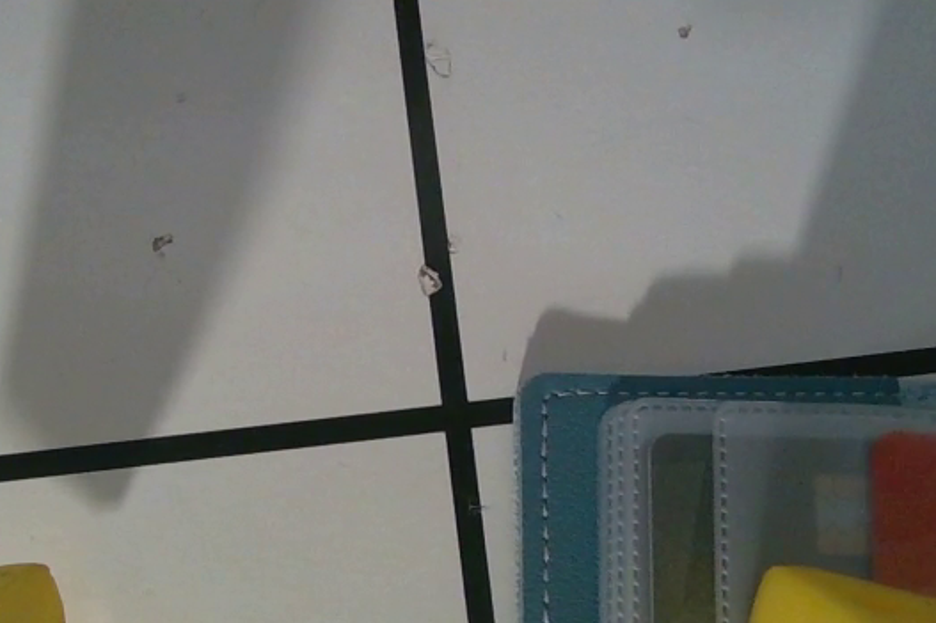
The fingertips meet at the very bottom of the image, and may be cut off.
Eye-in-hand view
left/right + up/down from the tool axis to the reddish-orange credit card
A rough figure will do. 7cm right and 1cm up in the tool frame.
